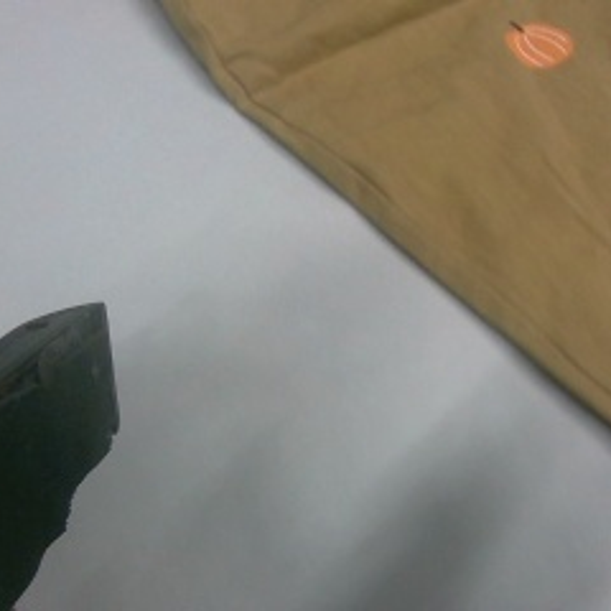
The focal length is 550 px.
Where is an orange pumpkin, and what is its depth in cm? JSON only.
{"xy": [538, 44], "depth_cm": 19.4}
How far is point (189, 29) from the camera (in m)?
0.188
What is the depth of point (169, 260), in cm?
14.5
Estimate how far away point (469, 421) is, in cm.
13.1
